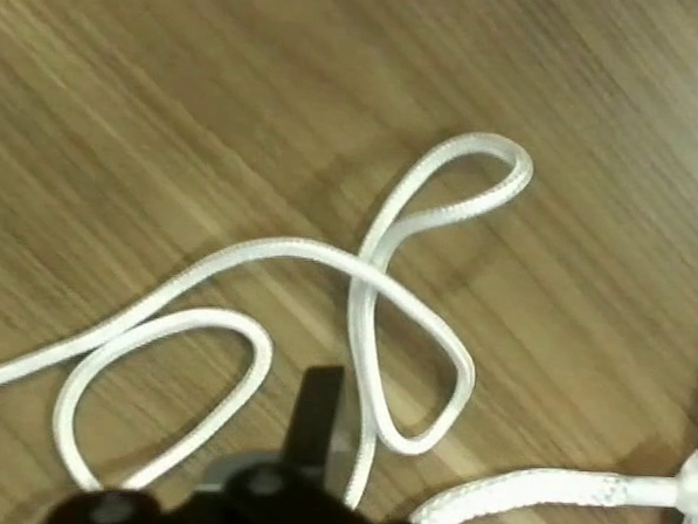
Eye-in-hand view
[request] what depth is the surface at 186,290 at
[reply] approx. 318mm
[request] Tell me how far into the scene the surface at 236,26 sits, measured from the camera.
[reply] approx. 293mm
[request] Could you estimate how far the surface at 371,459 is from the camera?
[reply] approx. 338mm
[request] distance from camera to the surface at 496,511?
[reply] approx. 352mm
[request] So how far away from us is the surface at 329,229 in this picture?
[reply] approx. 315mm
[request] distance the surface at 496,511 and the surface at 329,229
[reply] approx. 139mm
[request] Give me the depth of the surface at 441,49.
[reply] approx. 298mm
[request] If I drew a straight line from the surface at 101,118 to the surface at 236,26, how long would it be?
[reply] approx. 56mm
